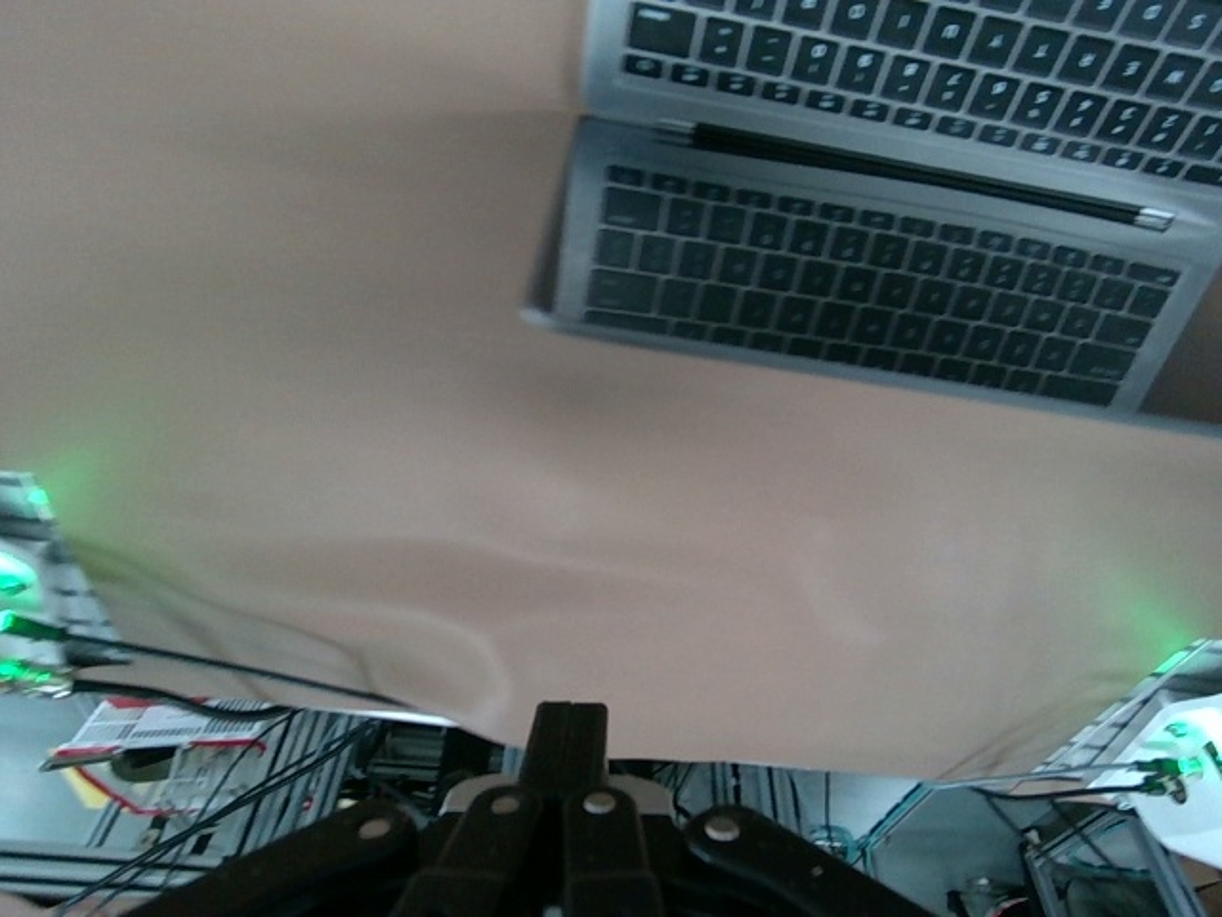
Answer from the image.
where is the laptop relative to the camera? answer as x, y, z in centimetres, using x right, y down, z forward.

14.6, -12.2, 33.1

